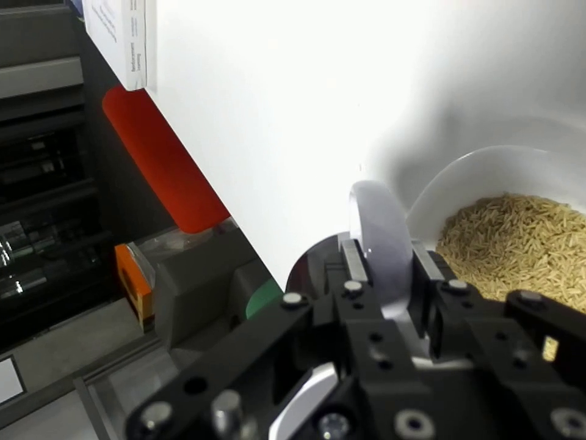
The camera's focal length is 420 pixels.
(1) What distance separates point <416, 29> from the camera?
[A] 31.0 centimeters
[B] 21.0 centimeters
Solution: A
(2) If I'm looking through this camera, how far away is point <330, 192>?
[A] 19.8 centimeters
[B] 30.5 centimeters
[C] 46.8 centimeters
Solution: C
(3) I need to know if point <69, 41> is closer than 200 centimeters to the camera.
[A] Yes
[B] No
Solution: B
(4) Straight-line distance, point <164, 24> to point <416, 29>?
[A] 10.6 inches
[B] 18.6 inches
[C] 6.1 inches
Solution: B
